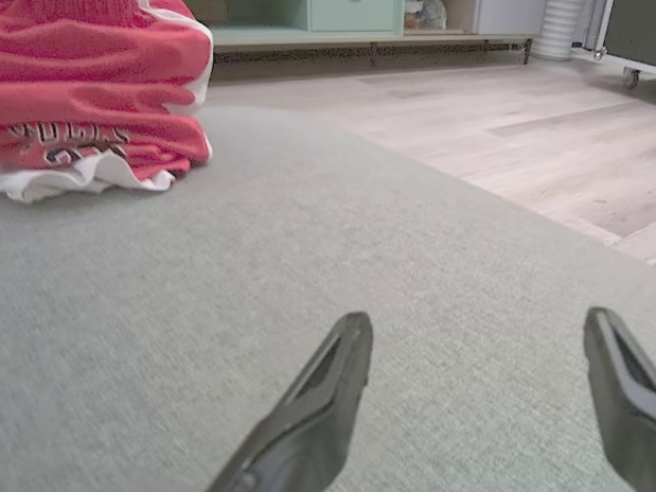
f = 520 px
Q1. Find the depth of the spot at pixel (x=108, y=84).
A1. 360mm

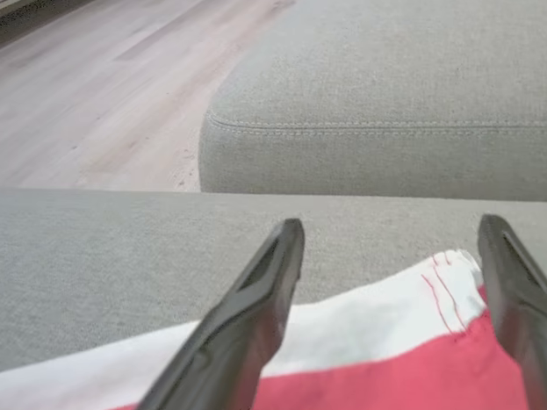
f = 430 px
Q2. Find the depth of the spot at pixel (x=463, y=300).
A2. 155mm

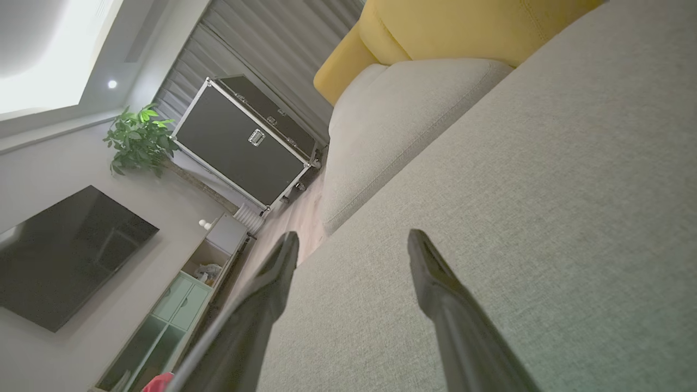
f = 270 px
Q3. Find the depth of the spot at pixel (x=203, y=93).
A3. 2397mm

